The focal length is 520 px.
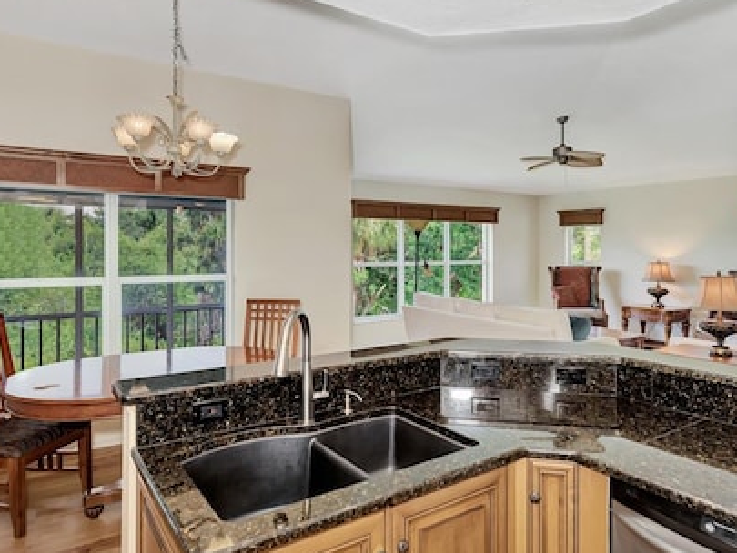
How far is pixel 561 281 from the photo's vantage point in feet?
26.3

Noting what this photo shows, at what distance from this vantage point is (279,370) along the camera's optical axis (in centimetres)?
158

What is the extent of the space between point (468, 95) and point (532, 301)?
16.7 ft

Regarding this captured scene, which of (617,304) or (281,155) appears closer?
(281,155)

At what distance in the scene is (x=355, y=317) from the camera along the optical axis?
7.15 m

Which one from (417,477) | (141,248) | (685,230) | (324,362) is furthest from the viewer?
(685,230)

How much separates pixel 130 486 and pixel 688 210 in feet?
25.0

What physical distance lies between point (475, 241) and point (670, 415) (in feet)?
22.3

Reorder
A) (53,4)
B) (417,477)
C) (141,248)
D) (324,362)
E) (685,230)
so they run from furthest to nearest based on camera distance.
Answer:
(685,230), (141,248), (53,4), (324,362), (417,477)

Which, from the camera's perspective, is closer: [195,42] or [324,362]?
[324,362]

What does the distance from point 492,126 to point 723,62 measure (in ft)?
6.56

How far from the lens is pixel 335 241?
446cm

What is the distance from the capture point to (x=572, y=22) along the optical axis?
2.22 meters

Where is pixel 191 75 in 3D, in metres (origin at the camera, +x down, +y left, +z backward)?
(-1.49, 1.30, -3.74)

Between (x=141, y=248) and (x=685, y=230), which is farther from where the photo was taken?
(x=685, y=230)

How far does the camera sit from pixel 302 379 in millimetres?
1607

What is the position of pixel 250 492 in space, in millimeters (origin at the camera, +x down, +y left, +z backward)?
(597, 328, -1478)

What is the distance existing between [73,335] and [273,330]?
1.36 m

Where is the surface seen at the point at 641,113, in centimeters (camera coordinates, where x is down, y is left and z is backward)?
(-157, -263, -485)

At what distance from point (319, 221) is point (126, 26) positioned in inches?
77.5

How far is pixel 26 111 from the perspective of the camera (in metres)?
3.27

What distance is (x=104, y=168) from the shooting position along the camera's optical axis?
11.5 feet

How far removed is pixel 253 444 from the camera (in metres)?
1.48
